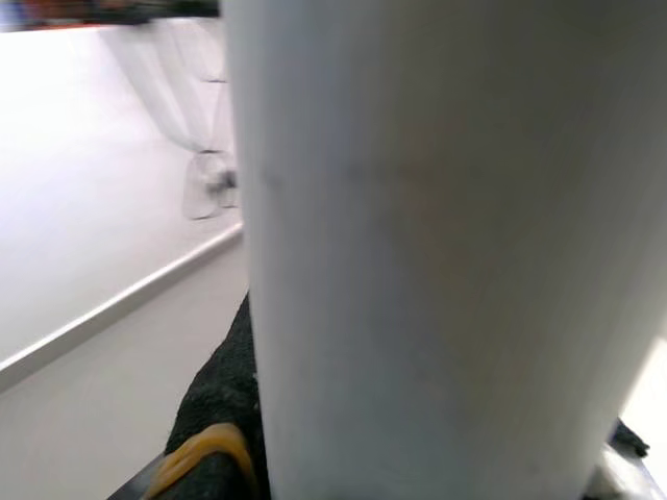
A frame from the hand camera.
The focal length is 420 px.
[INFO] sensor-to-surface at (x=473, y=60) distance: 0.045 metres.
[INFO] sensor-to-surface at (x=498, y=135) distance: 0.047 metres.
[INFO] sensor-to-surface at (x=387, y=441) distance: 0.061 metres.
